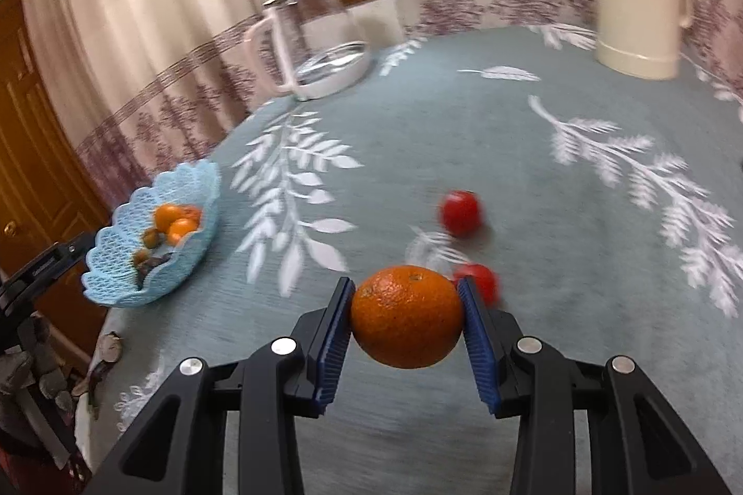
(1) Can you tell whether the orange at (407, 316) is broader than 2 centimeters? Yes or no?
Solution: Yes
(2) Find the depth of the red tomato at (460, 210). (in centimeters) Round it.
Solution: 20
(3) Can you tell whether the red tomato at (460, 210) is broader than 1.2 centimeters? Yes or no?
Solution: Yes
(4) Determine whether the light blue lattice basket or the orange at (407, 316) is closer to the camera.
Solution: orange
